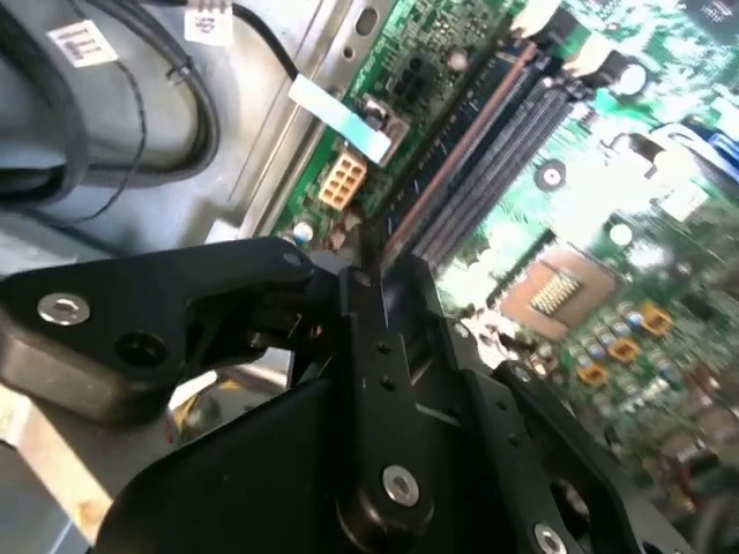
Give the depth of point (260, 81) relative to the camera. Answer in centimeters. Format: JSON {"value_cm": 16.9}
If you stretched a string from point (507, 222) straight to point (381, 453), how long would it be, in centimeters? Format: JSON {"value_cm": 13.5}
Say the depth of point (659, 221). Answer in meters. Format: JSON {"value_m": 0.180}
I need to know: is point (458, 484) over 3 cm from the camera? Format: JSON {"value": true}
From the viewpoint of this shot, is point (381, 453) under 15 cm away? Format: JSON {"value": true}
